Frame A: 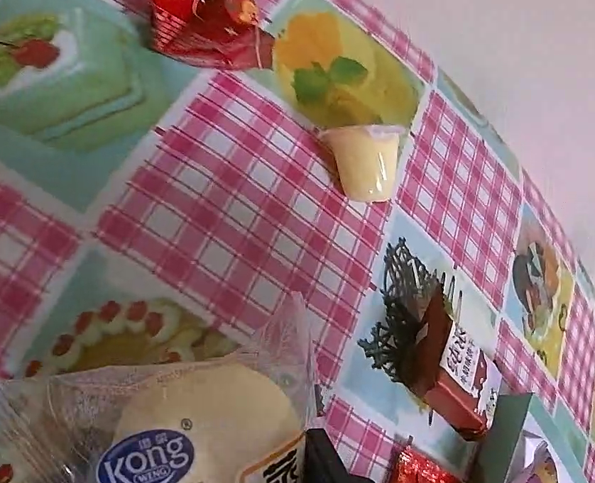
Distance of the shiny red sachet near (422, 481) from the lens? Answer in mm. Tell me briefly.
Its depth is about 199 millimeters.

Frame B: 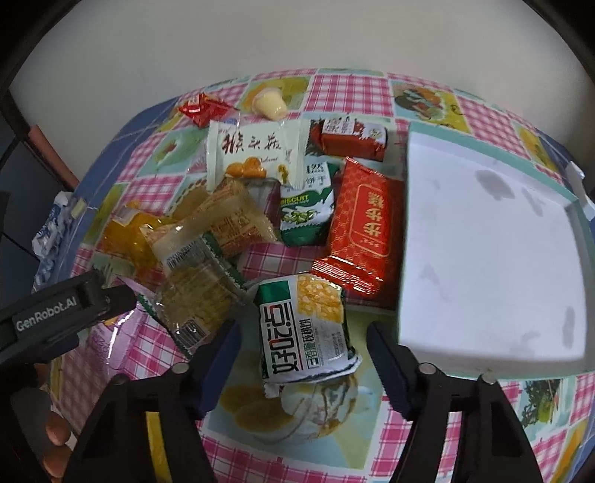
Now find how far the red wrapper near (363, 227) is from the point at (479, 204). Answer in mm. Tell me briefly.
It's about 135 millimeters.

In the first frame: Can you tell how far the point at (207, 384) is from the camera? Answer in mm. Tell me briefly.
90 millimeters or so.

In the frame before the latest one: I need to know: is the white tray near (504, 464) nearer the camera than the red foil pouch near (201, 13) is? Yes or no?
No.

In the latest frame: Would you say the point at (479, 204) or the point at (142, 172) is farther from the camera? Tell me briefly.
The point at (142, 172) lies farther out.

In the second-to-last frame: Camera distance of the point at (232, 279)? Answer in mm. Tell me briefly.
I'd say 179 millimeters.

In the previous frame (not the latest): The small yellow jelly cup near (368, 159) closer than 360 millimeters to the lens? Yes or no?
Yes.

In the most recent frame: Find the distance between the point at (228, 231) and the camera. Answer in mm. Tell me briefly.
Its depth is about 157 millimeters.

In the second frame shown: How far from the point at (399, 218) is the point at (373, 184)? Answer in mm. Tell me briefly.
Close to 36 millimeters.

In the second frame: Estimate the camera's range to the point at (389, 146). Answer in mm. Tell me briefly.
216 millimeters, roughly.

